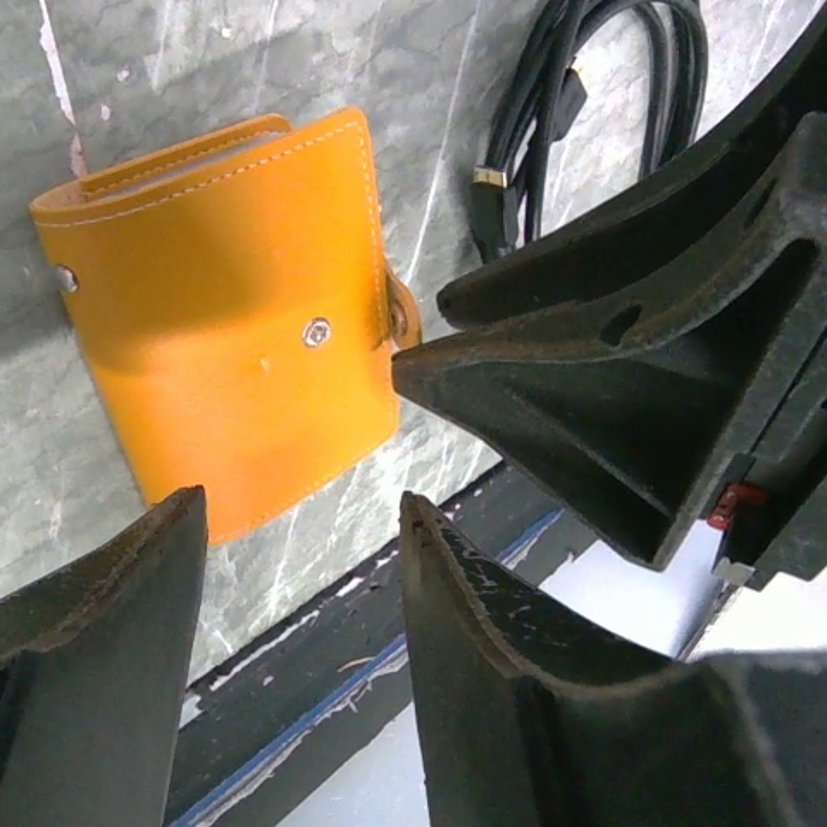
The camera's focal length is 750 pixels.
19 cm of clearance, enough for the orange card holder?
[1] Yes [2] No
1

